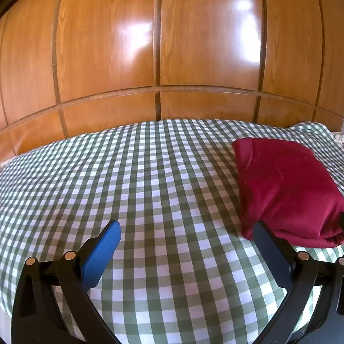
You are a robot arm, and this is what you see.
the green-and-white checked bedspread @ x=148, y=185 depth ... 30.2 centimetres
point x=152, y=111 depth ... 54.6 centimetres
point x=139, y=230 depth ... 22.0 centimetres
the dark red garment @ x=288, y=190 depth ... 17.6 centimetres
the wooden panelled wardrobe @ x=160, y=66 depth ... 45.2 centimetres
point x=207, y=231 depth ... 21.3 centimetres
